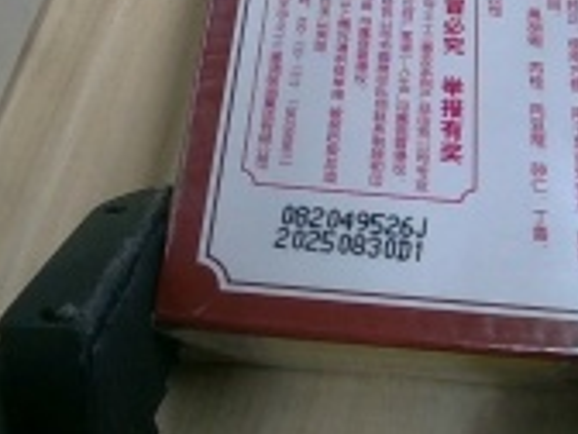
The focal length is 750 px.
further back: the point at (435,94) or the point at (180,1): The point at (180,1)
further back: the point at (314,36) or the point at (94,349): The point at (314,36)
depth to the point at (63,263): 8 cm
